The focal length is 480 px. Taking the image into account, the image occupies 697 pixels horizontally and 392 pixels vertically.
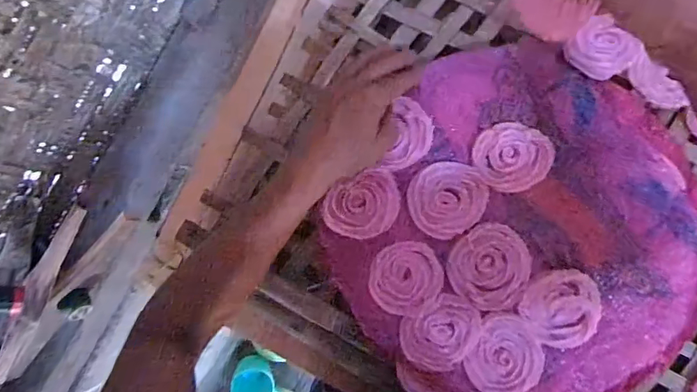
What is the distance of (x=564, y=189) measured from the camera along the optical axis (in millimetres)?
471

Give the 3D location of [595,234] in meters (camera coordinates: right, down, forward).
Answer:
(0.238, 0.037, 0.461)

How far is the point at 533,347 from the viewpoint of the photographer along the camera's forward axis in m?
0.455

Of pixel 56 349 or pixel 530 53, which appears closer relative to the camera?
pixel 530 53

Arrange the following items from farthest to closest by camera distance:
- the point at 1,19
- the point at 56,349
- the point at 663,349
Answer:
1. the point at 56,349
2. the point at 1,19
3. the point at 663,349

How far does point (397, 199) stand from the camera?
0.477 m

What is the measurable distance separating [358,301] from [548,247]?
194 millimetres

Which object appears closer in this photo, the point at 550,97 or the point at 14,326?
the point at 550,97

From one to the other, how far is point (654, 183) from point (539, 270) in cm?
13.7

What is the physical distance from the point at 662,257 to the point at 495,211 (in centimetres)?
15.7

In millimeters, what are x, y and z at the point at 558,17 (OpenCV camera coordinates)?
(190, -161, 433)

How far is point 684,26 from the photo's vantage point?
13.57 inches

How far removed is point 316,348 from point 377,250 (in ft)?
0.461

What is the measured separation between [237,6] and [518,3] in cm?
41.4

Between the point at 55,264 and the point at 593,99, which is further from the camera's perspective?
the point at 55,264

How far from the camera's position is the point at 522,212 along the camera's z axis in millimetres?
470

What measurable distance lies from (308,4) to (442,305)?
376 mm

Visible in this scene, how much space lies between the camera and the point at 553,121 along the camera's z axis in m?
0.479

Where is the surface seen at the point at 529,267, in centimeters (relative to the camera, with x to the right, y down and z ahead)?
(17.5, 6.9, 46.4)

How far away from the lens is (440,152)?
1.569 feet

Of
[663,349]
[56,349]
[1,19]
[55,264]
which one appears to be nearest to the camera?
[663,349]

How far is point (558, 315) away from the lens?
45.6 cm

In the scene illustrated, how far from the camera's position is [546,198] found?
18.53 inches
